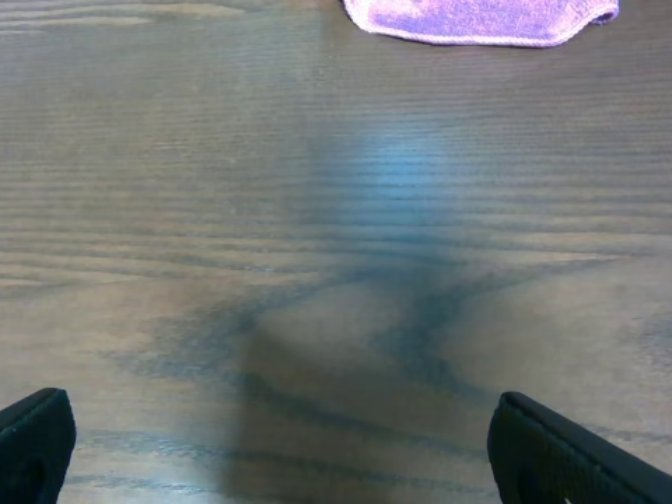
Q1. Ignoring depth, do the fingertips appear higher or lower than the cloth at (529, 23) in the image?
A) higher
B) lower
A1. B

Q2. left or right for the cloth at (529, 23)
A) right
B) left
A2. A

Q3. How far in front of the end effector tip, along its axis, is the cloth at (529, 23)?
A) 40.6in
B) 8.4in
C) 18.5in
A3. B

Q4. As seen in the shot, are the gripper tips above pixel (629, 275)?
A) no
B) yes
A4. A

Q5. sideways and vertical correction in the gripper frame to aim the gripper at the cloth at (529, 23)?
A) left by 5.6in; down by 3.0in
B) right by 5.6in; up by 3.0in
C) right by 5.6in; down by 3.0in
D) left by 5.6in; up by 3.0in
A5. B

